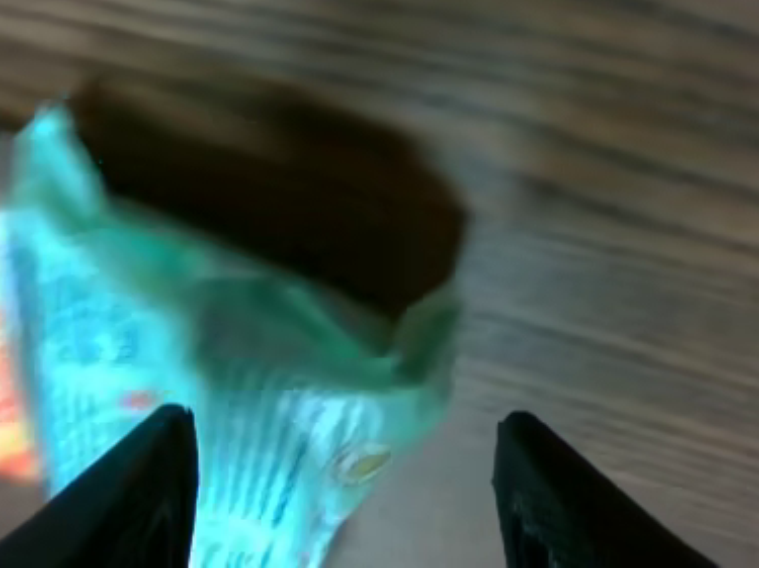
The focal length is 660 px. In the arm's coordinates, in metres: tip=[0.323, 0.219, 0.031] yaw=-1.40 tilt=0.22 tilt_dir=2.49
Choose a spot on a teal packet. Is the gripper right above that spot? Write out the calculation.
Teal packet: pixel (166, 322)
Going straight down, the gripper lands at: (353, 428)
Gap right in the image ≈ -0.029 m
Gap up in the image ≈ 0.012 m
Image right, in the arm's axes = (cos(yaw), sin(yaw)) = (cos(-1.40), sin(-1.40)) = (0.170, -0.985)
Image up, in the arm's axes = (-sin(yaw), cos(yaw)) = (0.985, 0.170)
Move = gap right * image right + gap up * image up = -0.029 * (0.170, -0.985) + 0.012 * (0.985, 0.170) = (0.007, 0.031) m
New position = tip + move = (0.323, 0.219) + (0.007, 0.031) = (0.330, 0.250) m
Length of the move = sqrt(0.007^2 + 0.031^2) = 0.032 m
Lined up (within 0.02 m)? 0.032 >= 0.02, so no
